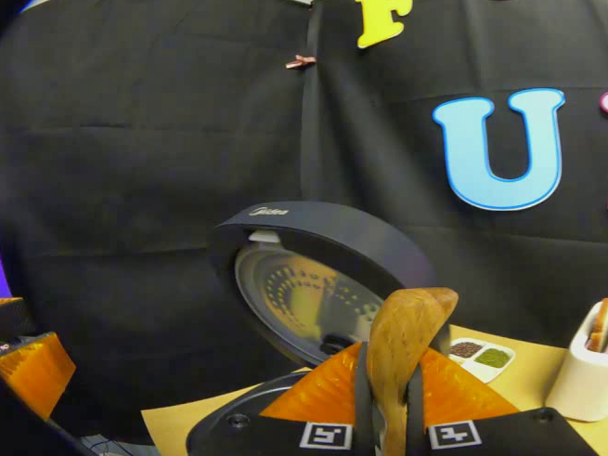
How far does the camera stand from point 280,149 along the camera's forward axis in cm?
92.6

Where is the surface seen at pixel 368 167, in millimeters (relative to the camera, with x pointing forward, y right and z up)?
(773, 170, 185)

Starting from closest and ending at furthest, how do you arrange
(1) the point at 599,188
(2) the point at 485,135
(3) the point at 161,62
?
1. (1) the point at 599,188
2. (2) the point at 485,135
3. (3) the point at 161,62

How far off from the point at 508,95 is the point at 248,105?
0.79 meters

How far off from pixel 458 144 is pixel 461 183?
0.359 ft

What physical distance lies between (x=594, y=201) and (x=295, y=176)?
2.664ft

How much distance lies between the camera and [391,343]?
0.11 meters

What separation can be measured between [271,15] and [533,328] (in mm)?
1427

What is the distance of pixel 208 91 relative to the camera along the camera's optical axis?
84.5 cm

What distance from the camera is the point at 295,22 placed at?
2.943ft

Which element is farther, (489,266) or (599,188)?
(489,266)

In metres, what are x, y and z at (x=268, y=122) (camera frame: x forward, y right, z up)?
(0.921, -0.132, 0.386)

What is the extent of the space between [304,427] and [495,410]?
0.06 m

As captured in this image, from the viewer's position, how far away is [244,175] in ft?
3.17

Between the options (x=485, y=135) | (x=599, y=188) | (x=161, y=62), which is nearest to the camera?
(x=599, y=188)

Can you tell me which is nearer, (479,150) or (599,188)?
(599,188)

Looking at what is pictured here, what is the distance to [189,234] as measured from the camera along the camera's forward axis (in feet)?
3.00

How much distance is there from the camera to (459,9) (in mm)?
510

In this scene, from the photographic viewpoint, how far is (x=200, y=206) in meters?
0.92

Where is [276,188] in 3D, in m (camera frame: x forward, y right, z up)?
(0.950, -0.093, 0.143)

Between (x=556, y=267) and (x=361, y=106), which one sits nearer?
(x=556, y=267)

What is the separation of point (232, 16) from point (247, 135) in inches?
20.78

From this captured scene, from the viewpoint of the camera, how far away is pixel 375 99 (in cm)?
76.8
